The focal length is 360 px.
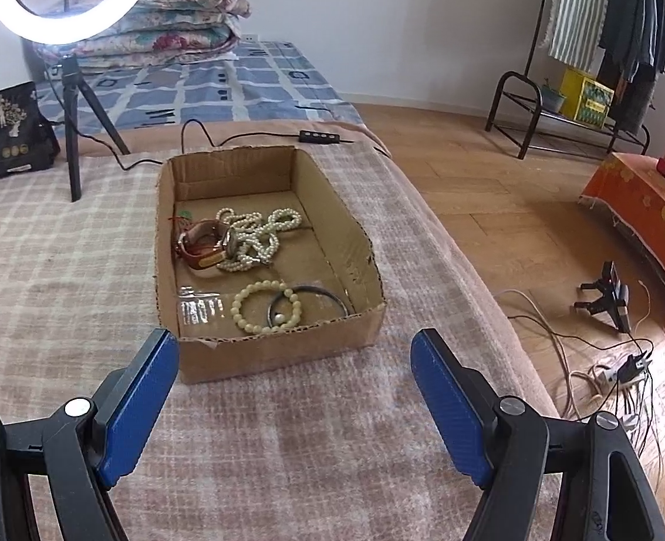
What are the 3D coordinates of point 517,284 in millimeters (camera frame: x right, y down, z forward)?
(512, 48, 907)

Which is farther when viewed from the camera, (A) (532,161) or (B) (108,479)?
(A) (532,161)

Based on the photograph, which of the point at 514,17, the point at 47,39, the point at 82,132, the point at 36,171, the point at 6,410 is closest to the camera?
the point at 6,410

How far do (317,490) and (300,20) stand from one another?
1.730 metres

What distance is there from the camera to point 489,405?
79 mm

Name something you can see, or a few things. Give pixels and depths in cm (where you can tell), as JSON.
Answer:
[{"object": "small clear packet", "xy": [201, 308]}, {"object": "checked blanket", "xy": [9, 270], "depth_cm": 28.7}, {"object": "cardboard box", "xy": [279, 358], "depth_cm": 26.1}]

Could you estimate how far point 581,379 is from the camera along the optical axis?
70.1 centimetres

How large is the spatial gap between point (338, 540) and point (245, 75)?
1.056 m

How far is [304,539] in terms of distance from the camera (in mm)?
190

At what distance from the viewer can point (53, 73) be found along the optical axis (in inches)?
31.67

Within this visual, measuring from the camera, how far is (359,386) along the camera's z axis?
0.922 feet

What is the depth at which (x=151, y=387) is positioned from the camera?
0.295 feet

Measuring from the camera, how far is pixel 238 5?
88.9 centimetres

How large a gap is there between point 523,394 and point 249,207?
36.3cm

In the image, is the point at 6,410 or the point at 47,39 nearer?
the point at 6,410

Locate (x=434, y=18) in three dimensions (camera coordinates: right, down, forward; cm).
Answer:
(56.1, -126.0, 146.8)

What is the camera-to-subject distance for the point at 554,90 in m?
1.509

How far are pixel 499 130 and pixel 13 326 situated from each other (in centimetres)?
207.3
